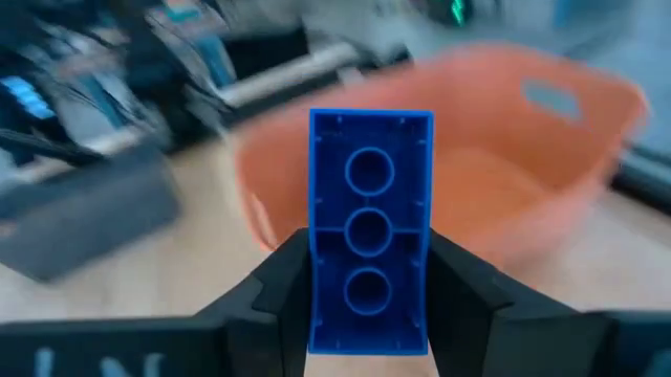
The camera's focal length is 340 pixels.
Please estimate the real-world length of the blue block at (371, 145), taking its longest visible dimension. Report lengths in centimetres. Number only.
6.5
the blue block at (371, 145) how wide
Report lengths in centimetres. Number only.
3.1
